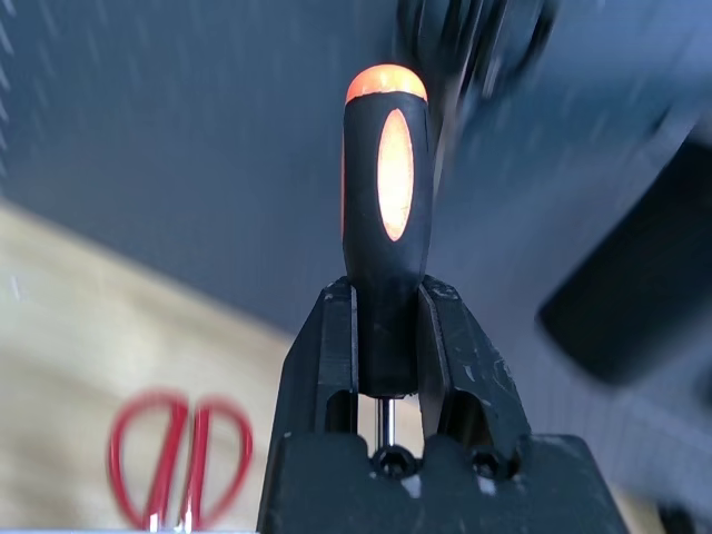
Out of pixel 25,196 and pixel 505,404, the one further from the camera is pixel 25,196.
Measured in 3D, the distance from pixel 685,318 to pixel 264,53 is 0.247 m.
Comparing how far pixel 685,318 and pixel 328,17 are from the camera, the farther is pixel 328,17.
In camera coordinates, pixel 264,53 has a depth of 0.243 m.
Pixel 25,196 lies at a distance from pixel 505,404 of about 0.375 m.
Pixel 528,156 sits 0.264 m from the camera.
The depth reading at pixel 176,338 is 0.340 m.
